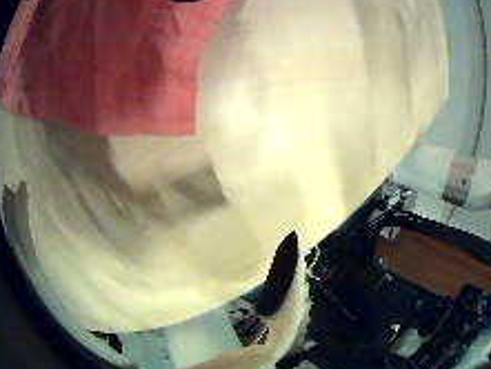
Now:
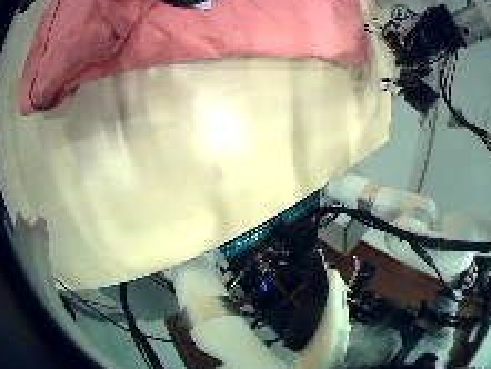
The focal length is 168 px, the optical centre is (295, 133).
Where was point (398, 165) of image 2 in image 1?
[447, 131]
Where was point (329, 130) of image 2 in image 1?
[402, 68]
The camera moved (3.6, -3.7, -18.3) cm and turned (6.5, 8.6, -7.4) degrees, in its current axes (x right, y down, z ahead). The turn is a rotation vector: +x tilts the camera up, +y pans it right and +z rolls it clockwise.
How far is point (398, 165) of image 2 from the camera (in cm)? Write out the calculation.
In image 1: (447, 131)
Lens distortion: too large to triangulate
Depth by eye ~ 110.8 cm
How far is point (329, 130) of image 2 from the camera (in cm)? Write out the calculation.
In image 1: (402, 68)
Lens distortion: too large to triangulate
Depth by eye ~ 39.7 cm
